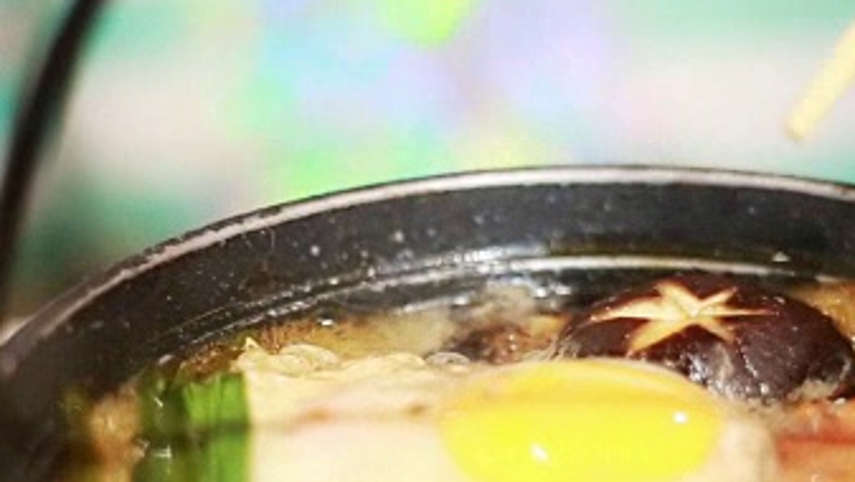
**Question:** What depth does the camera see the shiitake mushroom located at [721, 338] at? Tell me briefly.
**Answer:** Its depth is about 40.2 cm.

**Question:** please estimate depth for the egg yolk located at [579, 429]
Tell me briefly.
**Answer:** Looks like 38.6 cm.

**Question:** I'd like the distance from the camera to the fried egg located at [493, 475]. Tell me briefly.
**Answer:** That's 38.1 cm.

